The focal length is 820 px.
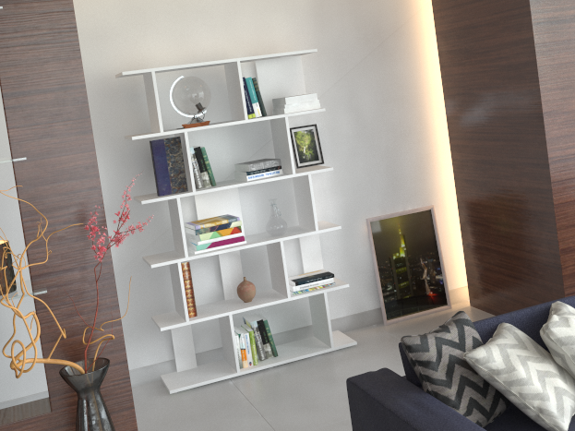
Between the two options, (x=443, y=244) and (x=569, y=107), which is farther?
(x=443, y=244)

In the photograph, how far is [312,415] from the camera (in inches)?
163

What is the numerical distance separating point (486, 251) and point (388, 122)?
1.04m

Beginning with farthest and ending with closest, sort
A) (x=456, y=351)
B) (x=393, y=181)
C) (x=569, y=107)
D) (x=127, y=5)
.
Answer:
(x=393, y=181) → (x=127, y=5) → (x=569, y=107) → (x=456, y=351)

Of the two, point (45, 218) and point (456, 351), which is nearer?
point (45, 218)

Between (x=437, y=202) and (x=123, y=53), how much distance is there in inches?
89.7

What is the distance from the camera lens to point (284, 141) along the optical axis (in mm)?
4839

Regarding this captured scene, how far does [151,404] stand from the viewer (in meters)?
4.62

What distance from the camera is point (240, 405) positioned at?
4412 millimetres

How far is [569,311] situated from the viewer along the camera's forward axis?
3197 mm

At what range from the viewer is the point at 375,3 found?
5.20m

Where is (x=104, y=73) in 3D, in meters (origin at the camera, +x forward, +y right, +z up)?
(4.70, -1.06, 0.82)

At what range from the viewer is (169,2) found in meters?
4.77

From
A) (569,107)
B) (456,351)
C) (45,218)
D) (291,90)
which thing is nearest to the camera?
(45,218)

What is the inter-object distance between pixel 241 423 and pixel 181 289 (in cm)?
86

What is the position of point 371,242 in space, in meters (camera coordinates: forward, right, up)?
(5.33, 0.55, -0.17)

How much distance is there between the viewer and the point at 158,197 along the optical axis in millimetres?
4580

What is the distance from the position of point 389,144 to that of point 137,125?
1638 mm

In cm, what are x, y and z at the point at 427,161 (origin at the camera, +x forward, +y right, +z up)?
(543, 94, 36)

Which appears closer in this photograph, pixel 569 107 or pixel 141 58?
pixel 569 107

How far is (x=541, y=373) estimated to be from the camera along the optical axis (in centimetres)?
291

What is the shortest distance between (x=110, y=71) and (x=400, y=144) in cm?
192

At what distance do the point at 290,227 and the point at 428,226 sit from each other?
38.8 inches
